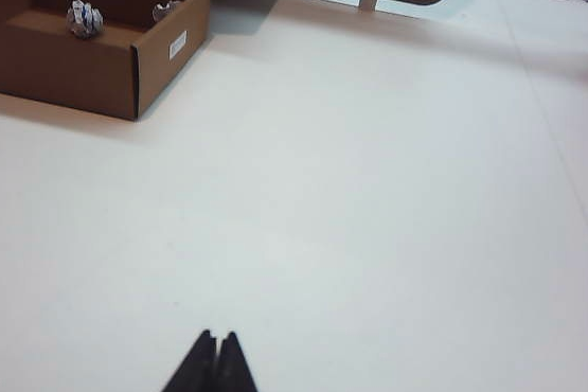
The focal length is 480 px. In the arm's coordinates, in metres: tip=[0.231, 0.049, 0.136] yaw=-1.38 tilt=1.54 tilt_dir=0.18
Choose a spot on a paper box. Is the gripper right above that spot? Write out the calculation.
Paper box: at (39, 70)
Where the gripper would land: below the picture
Error right in the picture ≈ -0.159 m
Error up in the picture ≈ 0.284 m
Picture right, in the arm's axes = (cos(yaw), sin(yaw)) = (cos(-1.38), sin(-1.38)) = (0.190, -0.982)
Picture up, in the arm's axes = (-sin(yaw), cos(yaw)) = (0.982, 0.190)
Move = error right × picture right + error up × picture up = -0.159 × (0.190, -0.982) + 0.284 × (0.982, 0.190) = (0.249, 0.210) m
Target = tip + move = (0.231, 0.049) + (0.249, 0.210) = (0.480, 0.259) m
Length of the move = √(0.249² + 0.210²) = 0.326 m
Lined up (within 0.02 m)? 0.326 ≥ 0.02, so no
